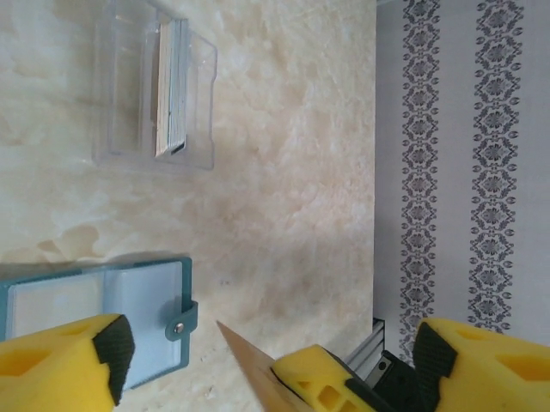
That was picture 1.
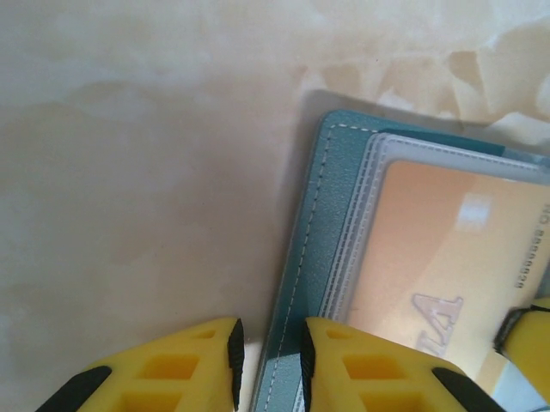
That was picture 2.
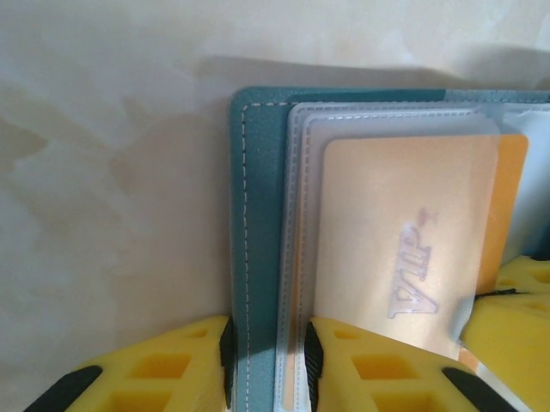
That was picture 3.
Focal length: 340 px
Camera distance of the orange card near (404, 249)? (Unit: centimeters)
8.8 cm

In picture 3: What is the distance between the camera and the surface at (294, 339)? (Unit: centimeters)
9.0 cm

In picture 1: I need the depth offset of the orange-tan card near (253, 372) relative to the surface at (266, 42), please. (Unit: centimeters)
-23.1 cm

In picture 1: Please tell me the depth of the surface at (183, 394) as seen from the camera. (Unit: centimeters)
32.1 cm

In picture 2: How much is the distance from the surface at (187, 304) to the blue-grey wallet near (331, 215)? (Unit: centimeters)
4.2 cm

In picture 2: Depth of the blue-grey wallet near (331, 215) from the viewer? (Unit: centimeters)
8.3 cm

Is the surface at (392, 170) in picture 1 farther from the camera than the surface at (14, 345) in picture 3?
yes

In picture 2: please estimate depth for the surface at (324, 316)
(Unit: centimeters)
9.1 cm

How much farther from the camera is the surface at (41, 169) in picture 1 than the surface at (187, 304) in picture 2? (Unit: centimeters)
13.6 cm

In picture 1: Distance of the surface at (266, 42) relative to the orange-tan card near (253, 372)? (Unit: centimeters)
36.5 cm

